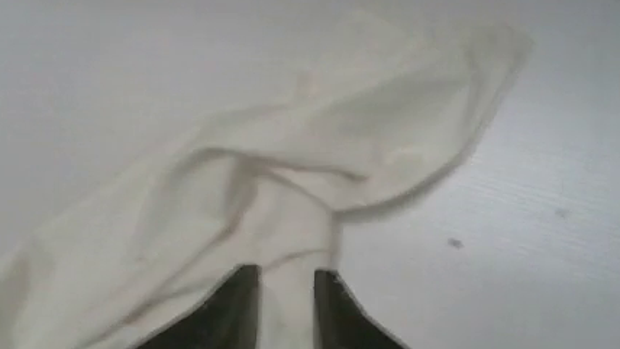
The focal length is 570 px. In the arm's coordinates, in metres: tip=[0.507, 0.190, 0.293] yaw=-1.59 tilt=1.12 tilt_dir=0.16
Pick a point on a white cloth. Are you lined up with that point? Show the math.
White cloth: pixel (252, 188)
Spot straight below the gripper: (430, 317)
Offset right in the picture: about -0.141 m
Offset up in the picture: about 0.104 m
Picture right, in the arm's axes = (cos(yaw), sin(yaw)) = (cos(-1.59), sin(-1.59)) = (-0.019, -1.000)
Picture up, in the arm's axes = (-sin(yaw), cos(yaw)) = (1.000, -0.019)
Move = offset right * picture right + offset up * picture up = -0.141 * (-0.019, -1.000) + 0.104 * (1.000, -0.019) = (0.107, 0.139) m
Target = tip + move = (0.507, 0.190) + (0.107, 0.139) = (0.614, 0.329) m
Distance to move = sqrt(0.107^2 + 0.139^2) = 0.175 m
Lined up (within 0.02 m)? 0.175 >= 0.02, so no
